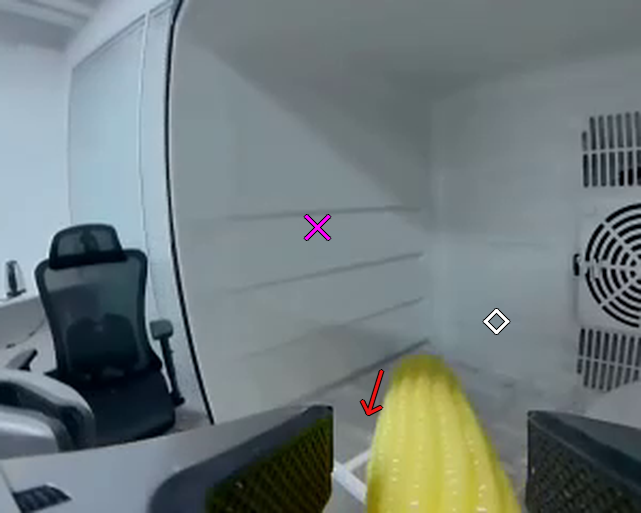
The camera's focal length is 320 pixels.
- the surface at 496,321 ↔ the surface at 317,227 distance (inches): 6.2
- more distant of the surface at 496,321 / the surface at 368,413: surface at 496,321
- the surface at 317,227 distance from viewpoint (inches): 8.5
